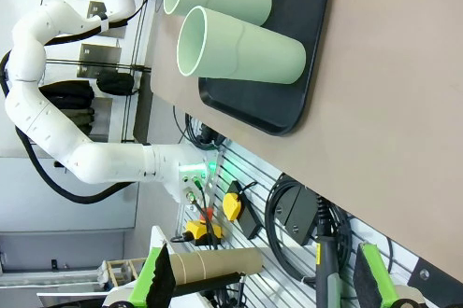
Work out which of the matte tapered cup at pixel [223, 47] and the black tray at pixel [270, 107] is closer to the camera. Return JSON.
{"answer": "matte tapered cup"}
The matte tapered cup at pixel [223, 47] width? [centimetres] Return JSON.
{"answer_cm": 7.2}
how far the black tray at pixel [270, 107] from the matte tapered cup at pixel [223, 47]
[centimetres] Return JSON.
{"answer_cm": 17.1}
